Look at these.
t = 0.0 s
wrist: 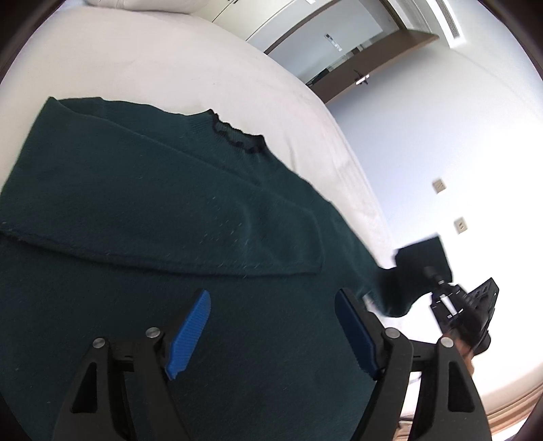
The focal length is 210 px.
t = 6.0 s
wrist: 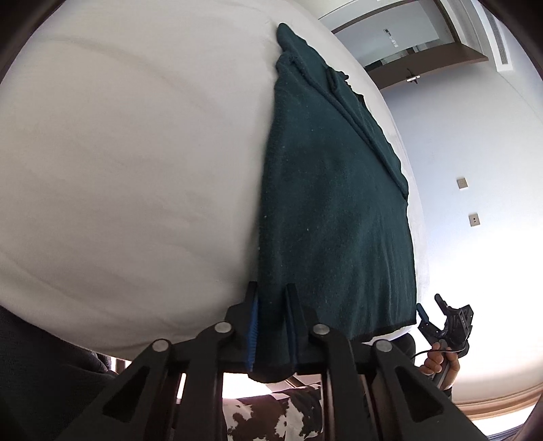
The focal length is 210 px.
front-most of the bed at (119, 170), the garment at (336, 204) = the bed
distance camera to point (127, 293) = 7.2 cm
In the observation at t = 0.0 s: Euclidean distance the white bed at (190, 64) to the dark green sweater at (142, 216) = 37.6 cm
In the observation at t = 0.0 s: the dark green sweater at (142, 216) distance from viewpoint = 12.1 cm
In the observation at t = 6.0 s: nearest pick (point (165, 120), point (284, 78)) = point (165, 120)
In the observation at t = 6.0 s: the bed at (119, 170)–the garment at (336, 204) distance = 16.9 cm
